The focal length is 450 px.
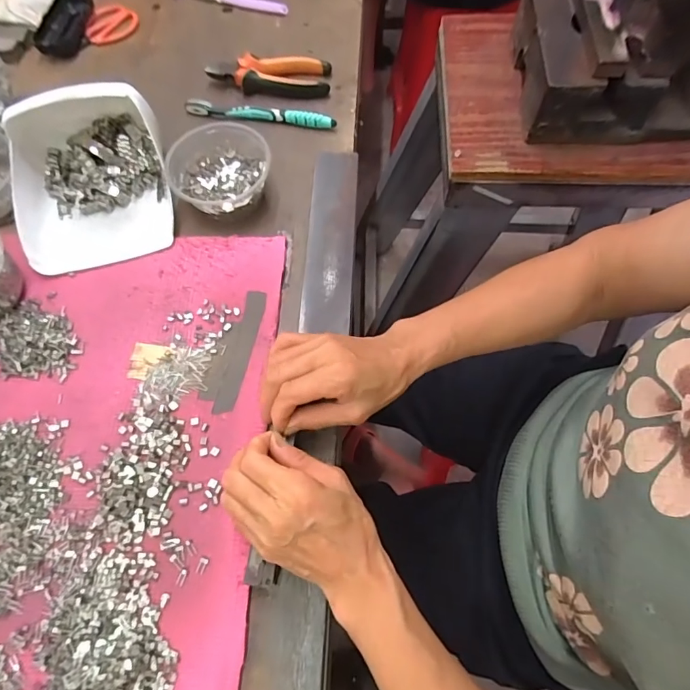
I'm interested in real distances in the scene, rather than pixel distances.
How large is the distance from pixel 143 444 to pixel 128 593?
11.3 cm

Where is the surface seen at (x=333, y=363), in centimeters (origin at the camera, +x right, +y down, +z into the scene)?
(-0.9, 1.3, 33.6)

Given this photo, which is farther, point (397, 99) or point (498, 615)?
point (397, 99)

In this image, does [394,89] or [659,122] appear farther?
[394,89]

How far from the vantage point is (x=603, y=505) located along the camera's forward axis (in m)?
0.318

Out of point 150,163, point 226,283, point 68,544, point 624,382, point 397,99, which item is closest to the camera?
point 624,382

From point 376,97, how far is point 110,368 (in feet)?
4.719

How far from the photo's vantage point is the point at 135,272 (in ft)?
1.516

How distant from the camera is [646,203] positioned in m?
0.592

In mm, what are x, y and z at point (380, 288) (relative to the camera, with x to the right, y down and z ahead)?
(99, -162, 1298)

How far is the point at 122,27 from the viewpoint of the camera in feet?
2.028

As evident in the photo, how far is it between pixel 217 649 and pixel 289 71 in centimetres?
61.4

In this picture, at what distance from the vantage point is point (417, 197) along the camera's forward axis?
1.013m

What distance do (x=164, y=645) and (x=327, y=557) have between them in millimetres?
144

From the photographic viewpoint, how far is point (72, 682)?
31.8 centimetres

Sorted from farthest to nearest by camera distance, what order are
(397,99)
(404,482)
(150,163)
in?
(397,99), (404,482), (150,163)

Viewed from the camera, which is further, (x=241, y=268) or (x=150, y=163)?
(x=150, y=163)

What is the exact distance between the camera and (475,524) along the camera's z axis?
1.844 ft

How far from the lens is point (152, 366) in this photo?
0.420 m

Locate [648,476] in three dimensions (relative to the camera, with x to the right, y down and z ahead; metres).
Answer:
(0.190, 0.082, 0.287)

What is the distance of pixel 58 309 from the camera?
1.461 ft

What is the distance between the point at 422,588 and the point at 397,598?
266mm

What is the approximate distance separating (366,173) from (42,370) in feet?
3.772
